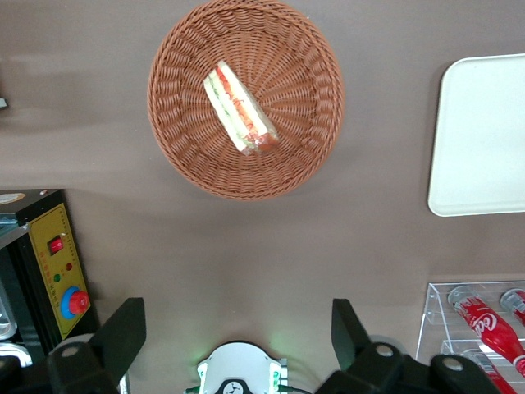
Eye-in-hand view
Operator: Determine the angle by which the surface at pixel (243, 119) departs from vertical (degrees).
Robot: 46
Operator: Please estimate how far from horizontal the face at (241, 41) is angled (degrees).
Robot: 5
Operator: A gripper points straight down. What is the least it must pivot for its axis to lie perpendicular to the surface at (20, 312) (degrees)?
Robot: 5
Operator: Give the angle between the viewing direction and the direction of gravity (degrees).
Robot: 20
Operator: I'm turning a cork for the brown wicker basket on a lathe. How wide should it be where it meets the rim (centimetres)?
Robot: 27
